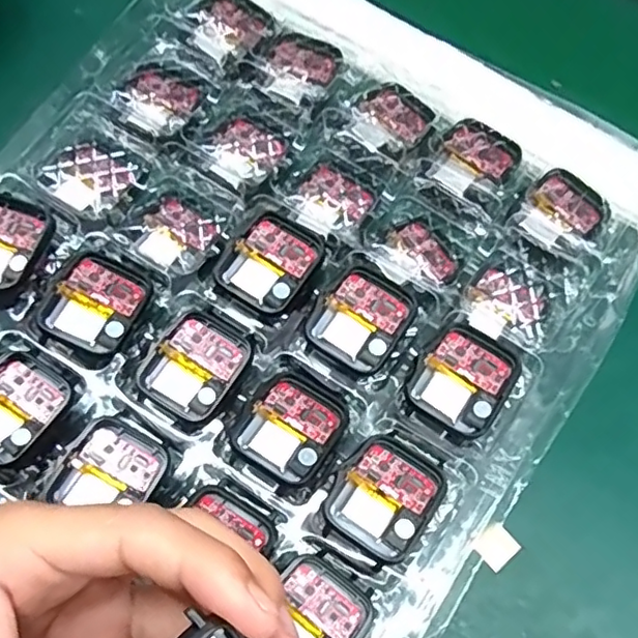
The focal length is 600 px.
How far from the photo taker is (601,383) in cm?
27.2

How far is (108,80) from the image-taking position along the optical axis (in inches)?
12.18

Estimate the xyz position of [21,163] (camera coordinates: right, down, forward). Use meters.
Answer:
(-0.139, -0.071, 0.291)

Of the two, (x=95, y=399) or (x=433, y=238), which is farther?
(x=433, y=238)

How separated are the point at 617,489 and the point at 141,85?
0.292 m

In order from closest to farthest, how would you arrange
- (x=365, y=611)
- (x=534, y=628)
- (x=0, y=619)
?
1. (x=0, y=619)
2. (x=365, y=611)
3. (x=534, y=628)

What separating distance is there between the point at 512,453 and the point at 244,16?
25.5cm

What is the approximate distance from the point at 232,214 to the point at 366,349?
0.090 meters

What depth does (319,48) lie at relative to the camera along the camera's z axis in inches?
12.79

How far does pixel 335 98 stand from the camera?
0.312 m

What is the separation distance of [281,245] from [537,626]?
19.3 cm

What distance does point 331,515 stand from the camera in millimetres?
222

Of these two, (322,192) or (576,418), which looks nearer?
(576,418)

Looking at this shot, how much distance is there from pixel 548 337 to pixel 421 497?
9.1 centimetres

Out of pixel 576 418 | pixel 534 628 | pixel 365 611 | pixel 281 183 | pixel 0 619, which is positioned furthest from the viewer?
pixel 281 183

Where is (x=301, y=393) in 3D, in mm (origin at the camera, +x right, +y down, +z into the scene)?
(-7, 31, 249)

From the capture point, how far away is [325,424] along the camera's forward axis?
0.798ft

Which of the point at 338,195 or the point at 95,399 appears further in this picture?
the point at 338,195

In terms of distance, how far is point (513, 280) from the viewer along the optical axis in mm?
273

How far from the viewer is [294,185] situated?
294 mm

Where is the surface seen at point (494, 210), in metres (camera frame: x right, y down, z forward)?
(0.081, -0.048, 0.291)

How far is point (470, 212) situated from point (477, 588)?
168 millimetres

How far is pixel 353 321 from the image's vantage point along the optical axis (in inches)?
10.29
